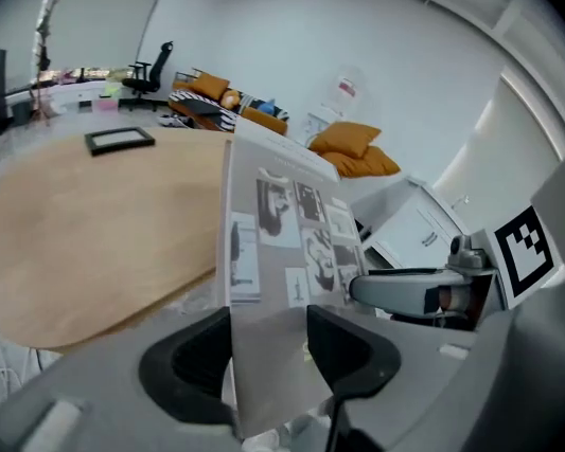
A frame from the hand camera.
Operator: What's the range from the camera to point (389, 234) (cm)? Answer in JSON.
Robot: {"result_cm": 104.0}
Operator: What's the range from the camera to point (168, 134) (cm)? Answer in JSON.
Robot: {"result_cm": 38.8}
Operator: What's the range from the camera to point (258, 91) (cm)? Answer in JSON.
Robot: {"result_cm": 185.1}
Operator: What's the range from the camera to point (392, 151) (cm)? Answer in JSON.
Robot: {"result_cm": 120.8}
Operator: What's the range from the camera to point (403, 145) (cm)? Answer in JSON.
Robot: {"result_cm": 113.8}
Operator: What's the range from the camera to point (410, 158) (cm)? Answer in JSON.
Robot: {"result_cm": 113.2}
